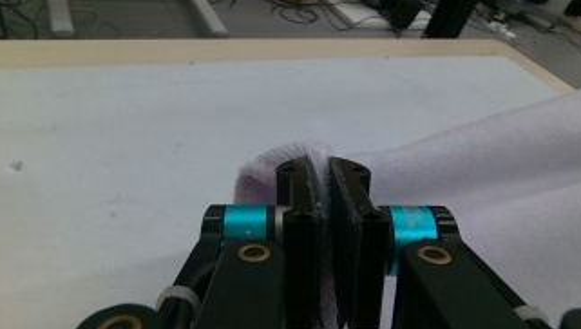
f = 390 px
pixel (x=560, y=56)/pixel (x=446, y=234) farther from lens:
pixel (x=560, y=56)
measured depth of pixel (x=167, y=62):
325 mm
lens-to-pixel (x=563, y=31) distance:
3163 mm
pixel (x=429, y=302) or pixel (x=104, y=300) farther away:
pixel (x=104, y=300)
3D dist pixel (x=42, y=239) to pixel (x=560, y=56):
3246 mm
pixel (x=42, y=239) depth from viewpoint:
172 mm
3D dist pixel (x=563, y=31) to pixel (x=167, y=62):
3757 mm
